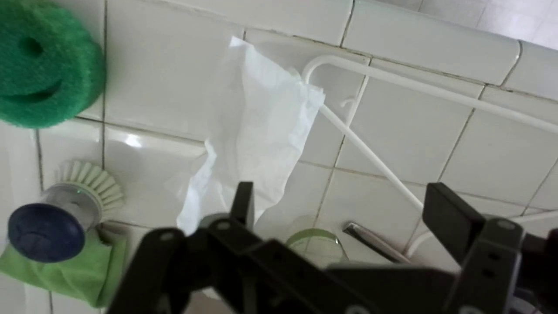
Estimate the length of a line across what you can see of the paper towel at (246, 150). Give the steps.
Actual size ≈ 8.8 cm
Edge pixels: (207, 133), (292, 170)
Size in pixels = √((292 − 207)² + (170 − 133)²) = 93 px
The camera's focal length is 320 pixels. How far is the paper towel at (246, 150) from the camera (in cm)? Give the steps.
Distance from the camera = focal length × actual size ÷ size in pixels = 320 × 8.8 ÷ 93 = 30.3 cm
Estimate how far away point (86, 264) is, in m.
0.316
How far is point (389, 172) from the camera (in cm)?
32.4
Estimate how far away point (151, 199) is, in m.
0.330
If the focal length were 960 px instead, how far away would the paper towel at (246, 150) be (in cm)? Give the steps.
Distance from the camera = focal length × actual size ÷ size in pixels = 960 × 8.8 ÷ 93 = 90.8 cm
